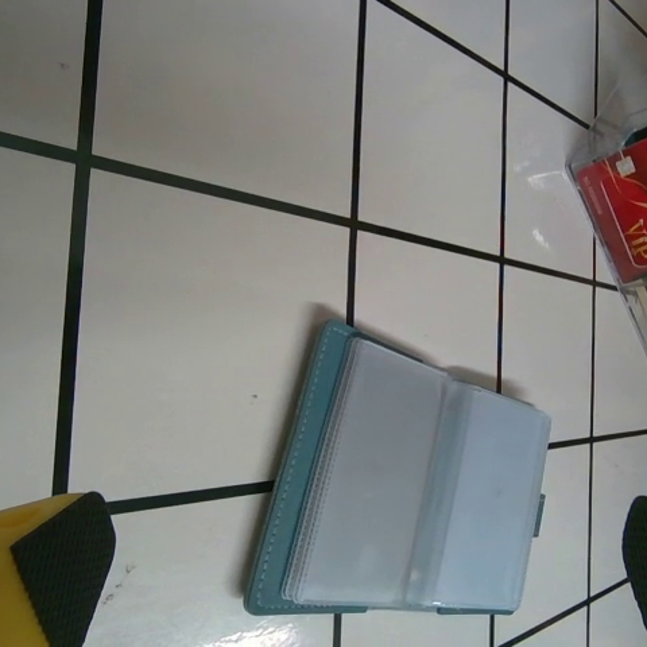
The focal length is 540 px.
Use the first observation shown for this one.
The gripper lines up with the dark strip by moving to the left.
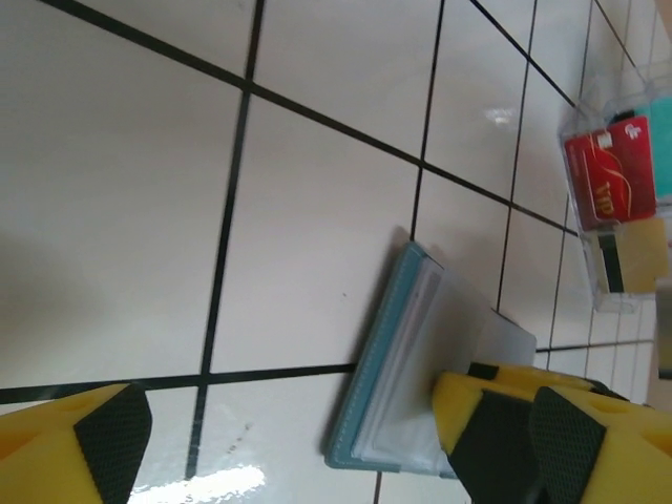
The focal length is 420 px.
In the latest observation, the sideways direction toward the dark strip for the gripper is right.
